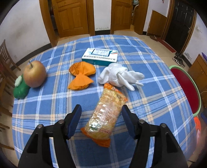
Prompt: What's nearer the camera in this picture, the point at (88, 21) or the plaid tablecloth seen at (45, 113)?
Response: It looks like the plaid tablecloth seen at (45, 113) is nearer.

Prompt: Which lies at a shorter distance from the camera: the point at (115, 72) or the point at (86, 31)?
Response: The point at (115, 72) is closest.

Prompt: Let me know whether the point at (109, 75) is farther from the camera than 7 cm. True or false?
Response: true

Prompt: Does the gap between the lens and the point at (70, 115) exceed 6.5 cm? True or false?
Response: true

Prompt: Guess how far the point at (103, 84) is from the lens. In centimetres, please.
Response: Close to 16.7 cm.

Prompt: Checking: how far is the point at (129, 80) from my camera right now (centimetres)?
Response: Somewhere near 12.7 cm.

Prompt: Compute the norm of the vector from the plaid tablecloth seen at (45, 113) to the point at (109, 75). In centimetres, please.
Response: Close to 15.4 cm.

